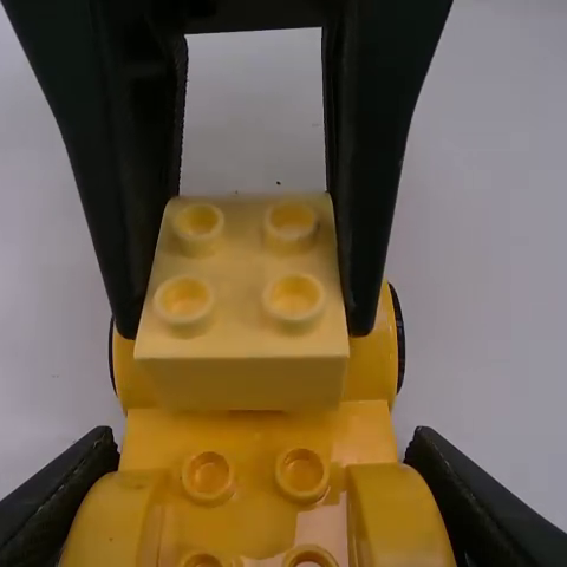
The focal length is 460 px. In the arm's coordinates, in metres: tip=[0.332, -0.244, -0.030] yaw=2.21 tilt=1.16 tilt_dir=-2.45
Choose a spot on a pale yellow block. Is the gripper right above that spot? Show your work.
Pale yellow block: pixel (242, 376)
Going straight down, the gripper lands at: (258, 455)
Offset right in the picture ≈ 0.000 m
Offset up in the picture ≈ 0.004 m
Picture right, in the arm's axes = (cos(yaw), sin(yaw)) = (cos(2.21), sin(2.21)) = (-0.597, 0.803)
Picture up, in the arm's axes = (-sin(yaw), cos(yaw)) = (-0.803, -0.597)
Move = offset right * picture right + offset up * picture up = 0.000 * (-0.597, 0.803) + 0.004 * (-0.803, -0.597) = (-0.003, -0.002) m
New position = tip + move = (0.332, -0.244) + (-0.003, -0.002) = (0.329, -0.246) m
Distance to move = sqrt((-0.003)^2 + (-0.002)^2) = 0.004 m
Lined up (within 0.02 m)? 0.004 < 0.02, so yes
